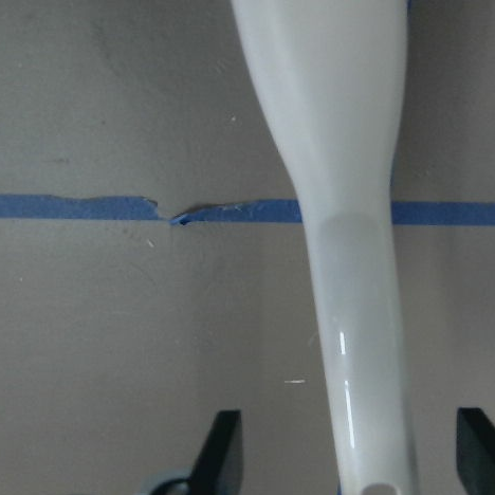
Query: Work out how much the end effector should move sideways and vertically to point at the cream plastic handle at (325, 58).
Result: 0.009 m left and 0.107 m up.
